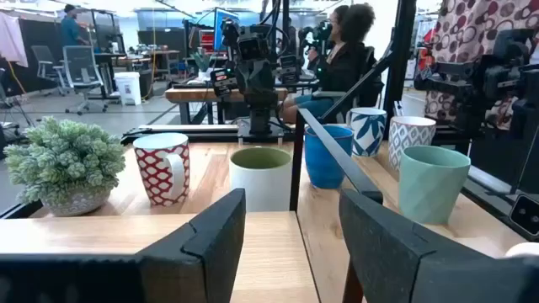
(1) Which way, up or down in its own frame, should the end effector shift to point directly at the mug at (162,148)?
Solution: down
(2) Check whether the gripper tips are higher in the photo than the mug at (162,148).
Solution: no
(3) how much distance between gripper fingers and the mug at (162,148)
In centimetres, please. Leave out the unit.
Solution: 33.9
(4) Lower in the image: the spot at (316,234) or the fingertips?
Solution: the spot at (316,234)
